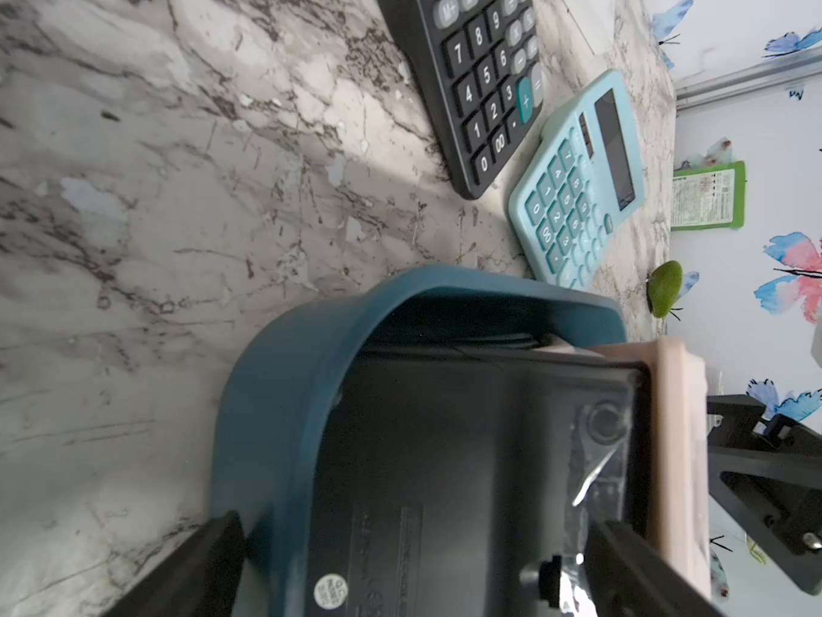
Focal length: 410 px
(1) If a hook dragged the light blue calculator located at (578, 192) horizontally until it lined up with the picture's centre, would it move right or left?
Solution: left
(2) Of the two upright gridlines in a rule-of-thirds overlay, which one, left or right, is closer to the light blue calculator located at (578, 192)?
Solution: right
